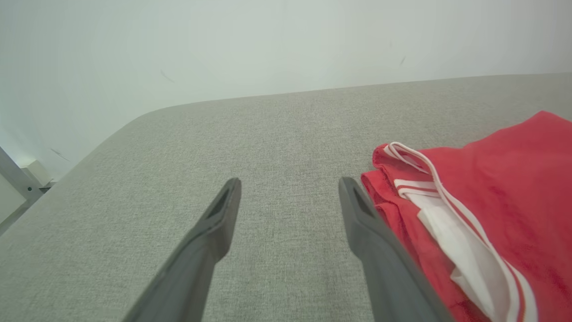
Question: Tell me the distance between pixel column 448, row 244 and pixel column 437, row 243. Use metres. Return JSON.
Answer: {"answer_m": 0.006}

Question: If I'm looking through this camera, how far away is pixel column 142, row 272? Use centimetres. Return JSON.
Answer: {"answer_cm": 17.9}

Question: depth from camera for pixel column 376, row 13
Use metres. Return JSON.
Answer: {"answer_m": 0.551}

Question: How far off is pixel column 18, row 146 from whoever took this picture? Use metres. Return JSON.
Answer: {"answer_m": 0.694}

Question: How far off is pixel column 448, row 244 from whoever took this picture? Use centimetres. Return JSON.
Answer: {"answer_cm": 13.9}

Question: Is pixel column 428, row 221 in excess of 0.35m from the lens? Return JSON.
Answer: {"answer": false}

